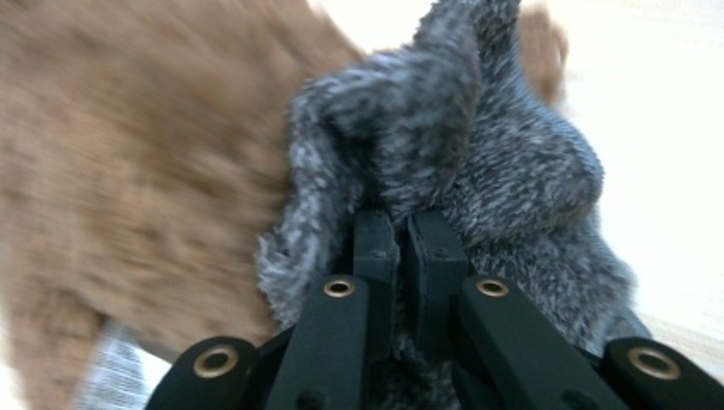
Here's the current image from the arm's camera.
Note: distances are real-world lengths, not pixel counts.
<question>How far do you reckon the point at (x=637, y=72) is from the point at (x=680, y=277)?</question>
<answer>9.8 centimeters</answer>
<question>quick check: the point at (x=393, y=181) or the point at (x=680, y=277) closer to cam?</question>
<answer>The point at (x=393, y=181)</answer>
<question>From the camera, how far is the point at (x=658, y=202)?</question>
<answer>15.2 centimeters</answer>
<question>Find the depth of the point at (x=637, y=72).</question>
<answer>17.6 centimeters</answer>
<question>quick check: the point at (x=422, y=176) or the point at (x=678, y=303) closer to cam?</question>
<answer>The point at (x=422, y=176)</answer>
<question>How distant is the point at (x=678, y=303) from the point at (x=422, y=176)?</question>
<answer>12.2 centimeters</answer>
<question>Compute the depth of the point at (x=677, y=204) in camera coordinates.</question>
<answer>15.0 centimeters</answer>
